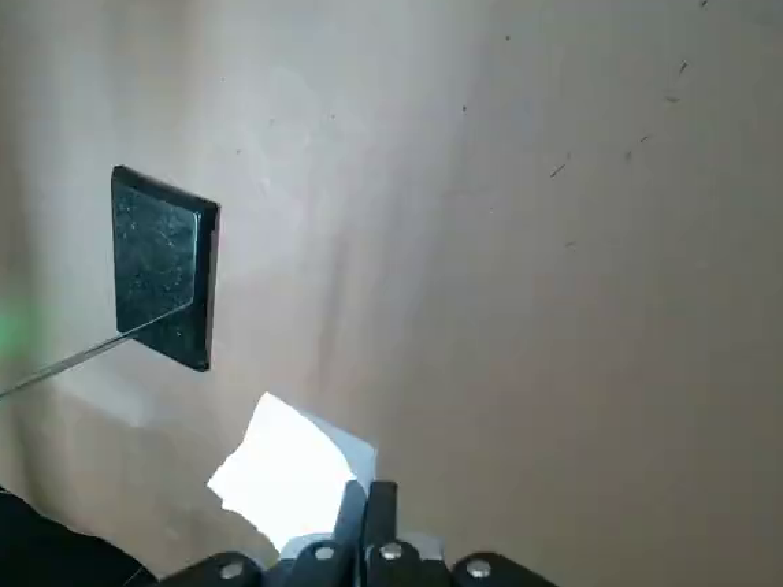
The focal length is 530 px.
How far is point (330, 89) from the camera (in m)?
0.440
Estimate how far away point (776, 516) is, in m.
0.427
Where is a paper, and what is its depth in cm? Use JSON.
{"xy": [293, 464], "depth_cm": 16.5}
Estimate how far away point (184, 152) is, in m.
0.525
